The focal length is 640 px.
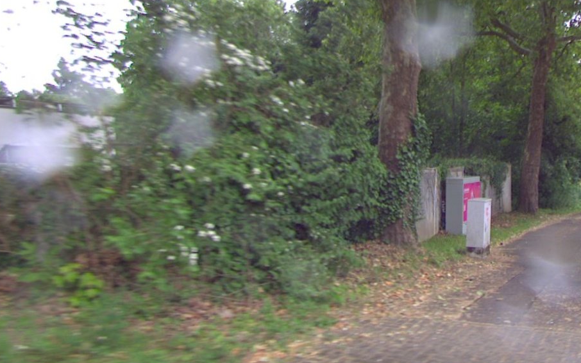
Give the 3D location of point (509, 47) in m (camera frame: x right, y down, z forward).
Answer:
(10.57, -6.26, 29.52)

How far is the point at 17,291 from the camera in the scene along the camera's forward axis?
6174 millimetres

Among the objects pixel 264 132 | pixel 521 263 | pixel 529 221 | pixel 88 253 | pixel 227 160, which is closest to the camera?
pixel 88 253

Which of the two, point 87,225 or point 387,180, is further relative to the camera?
point 387,180

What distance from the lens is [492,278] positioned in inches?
340

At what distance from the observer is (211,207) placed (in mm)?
6288

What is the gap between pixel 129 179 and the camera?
6.89 m

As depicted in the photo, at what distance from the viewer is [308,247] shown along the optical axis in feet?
25.2

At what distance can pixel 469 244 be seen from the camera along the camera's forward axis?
11035mm

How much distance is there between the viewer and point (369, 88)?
27.0 ft

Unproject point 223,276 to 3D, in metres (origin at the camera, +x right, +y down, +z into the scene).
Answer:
(-0.69, 0.98, 7.12)

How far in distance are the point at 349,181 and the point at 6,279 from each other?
4128 millimetres

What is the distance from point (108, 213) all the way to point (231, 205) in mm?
1171

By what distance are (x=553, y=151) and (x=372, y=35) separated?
27958mm

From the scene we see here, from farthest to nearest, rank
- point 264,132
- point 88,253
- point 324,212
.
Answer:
point 324,212, point 264,132, point 88,253

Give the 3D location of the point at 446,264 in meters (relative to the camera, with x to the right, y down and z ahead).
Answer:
(2.41, 1.25, 9.65)

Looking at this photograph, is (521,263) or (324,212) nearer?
(324,212)

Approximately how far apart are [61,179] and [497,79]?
88.7 feet

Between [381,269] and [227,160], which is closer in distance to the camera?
[227,160]

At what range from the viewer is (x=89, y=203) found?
240 inches

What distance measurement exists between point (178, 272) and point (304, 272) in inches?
51.2

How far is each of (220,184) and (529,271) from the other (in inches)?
197

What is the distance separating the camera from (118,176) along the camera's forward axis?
693 cm
